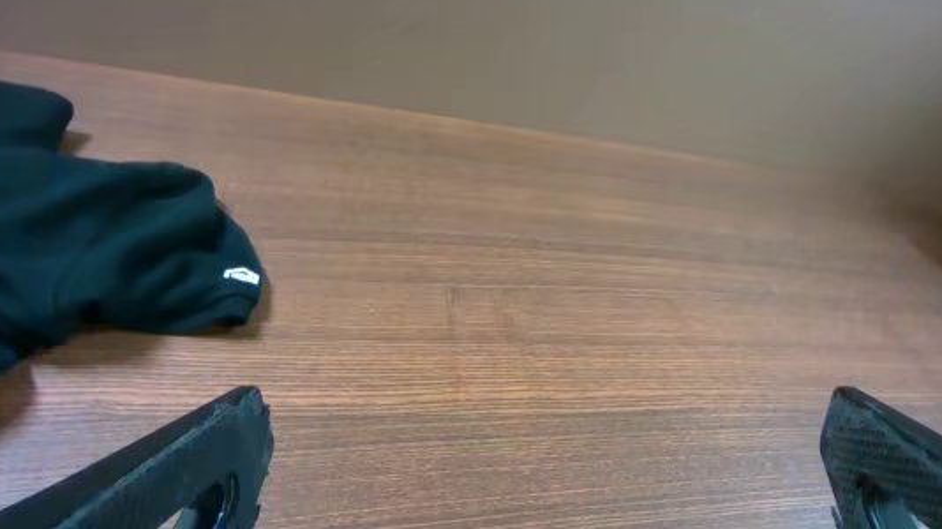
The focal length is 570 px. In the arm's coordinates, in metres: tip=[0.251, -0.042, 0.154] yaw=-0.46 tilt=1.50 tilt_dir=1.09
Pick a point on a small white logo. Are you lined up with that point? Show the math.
Small white logo: pixel (239, 274)
Going straight down, the gripper lands: below the image
Gap right in the image ≈ -0.137 m
Gap up in the image ≈ 0.189 m
Image right, in the arm's axes = (cos(yaw), sin(yaw)) = (cos(-0.46), sin(-0.46)) = (0.896, -0.444)
Image up, in the arm's axes = (-sin(yaw), cos(yaw)) = (0.444, 0.896)
Move = gap right * image right + gap up * image up = -0.137 * (0.896, -0.444) + 0.189 * (0.444, 0.896) = (-0.039, 0.230) m
Goal = tip + move = (0.251, -0.042) + (-0.039, 0.230) = (0.212, 0.188) m
Distance to move = sqrt((-0.039)^2 + 0.230^2) = 0.233 m
Lined up (within 0.02 m)? 0.233 >= 0.02, so no
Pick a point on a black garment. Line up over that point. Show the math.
Black garment: pixel (117, 247)
Going straight down, the gripper lands: below the image
Gap right in the image ≈ -0.186 m
Gap up in the image ≈ 0.168 m
Image right, in the arm's axes = (cos(yaw), sin(yaw)) = (cos(-0.46), sin(-0.46)) = (0.896, -0.444)
Image up, in the arm's axes = (-sin(yaw), cos(yaw)) = (0.444, 0.896)
Move = gap right * image right + gap up * image up = -0.186 * (0.896, -0.444) + 0.168 * (0.444, 0.896) = (-0.092, 0.233) m
Goal = tip + move = (0.251, -0.042) + (-0.092, 0.233) = (0.159, 0.191) m
Distance to move = sqrt((-0.092)^2 + 0.233^2) = 0.251 m
Lined up to begin with (within 0.02 m)? 0.251 >= 0.02, so no
